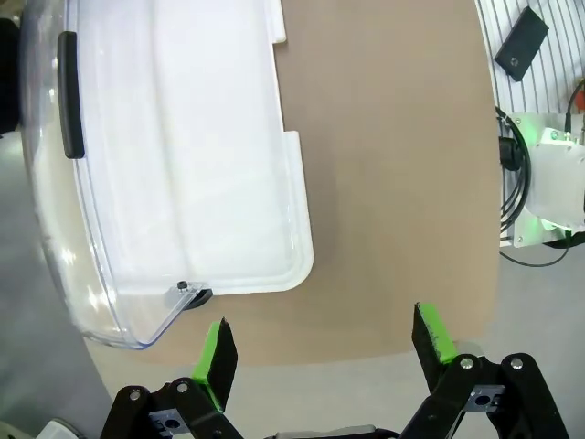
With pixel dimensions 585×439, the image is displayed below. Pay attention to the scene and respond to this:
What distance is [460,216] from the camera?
37.4cm

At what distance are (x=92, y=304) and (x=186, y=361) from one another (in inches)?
10.23

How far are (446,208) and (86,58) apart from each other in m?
0.514

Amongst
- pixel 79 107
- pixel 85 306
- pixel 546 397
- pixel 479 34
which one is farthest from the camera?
pixel 479 34

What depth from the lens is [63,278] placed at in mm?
232

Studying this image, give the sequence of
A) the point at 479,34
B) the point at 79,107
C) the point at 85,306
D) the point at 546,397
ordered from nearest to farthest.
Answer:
the point at 546,397 → the point at 79,107 → the point at 85,306 → the point at 479,34

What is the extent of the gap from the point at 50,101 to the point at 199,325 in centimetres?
34.7

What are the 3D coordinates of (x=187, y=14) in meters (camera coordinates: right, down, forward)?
(-0.126, -0.254, 0.331)

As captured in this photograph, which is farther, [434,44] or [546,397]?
[434,44]

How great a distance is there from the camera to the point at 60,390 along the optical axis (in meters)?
1.629

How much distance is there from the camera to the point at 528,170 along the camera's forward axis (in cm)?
44.4

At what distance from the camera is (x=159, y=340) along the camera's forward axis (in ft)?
1.466

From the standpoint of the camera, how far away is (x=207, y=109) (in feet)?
1.181

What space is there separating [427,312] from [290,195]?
0.254 metres

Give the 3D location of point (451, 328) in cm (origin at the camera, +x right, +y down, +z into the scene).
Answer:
(22.4, 14.8, 41.4)

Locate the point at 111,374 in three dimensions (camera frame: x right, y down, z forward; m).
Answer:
(-1.008, 0.840, 1.524)

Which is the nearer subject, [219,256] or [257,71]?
[257,71]

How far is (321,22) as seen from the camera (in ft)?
1.080

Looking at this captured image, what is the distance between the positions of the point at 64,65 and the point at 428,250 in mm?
415

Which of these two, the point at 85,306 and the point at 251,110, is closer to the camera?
the point at 85,306

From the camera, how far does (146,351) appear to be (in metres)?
0.455

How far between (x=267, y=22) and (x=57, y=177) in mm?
260

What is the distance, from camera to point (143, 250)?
409 millimetres
